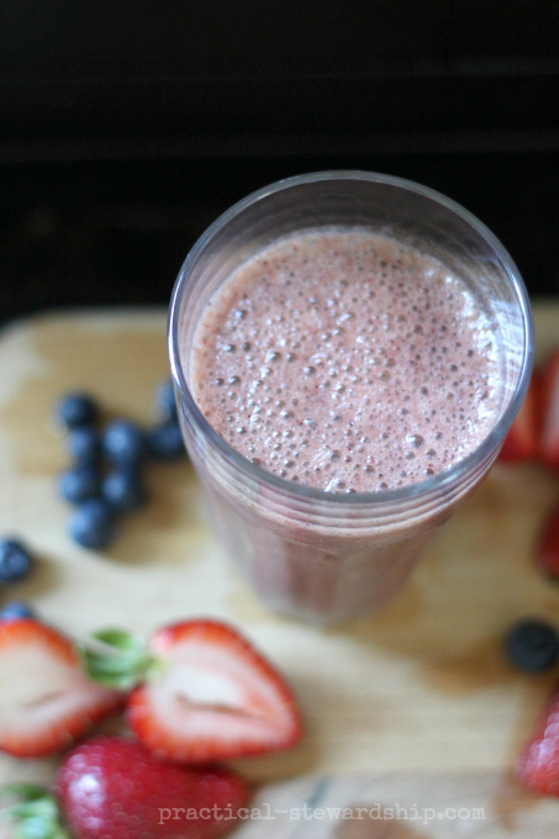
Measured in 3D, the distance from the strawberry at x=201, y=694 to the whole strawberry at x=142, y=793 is 3.0 cm.
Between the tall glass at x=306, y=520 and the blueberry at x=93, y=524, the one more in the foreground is the tall glass.
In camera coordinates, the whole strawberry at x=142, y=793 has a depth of 36.1 cm.
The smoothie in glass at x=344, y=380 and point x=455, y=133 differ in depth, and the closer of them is the smoothie in glass at x=344, y=380.
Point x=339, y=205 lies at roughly 35.3 cm from the camera.
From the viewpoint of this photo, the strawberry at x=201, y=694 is 37.4 cm away.
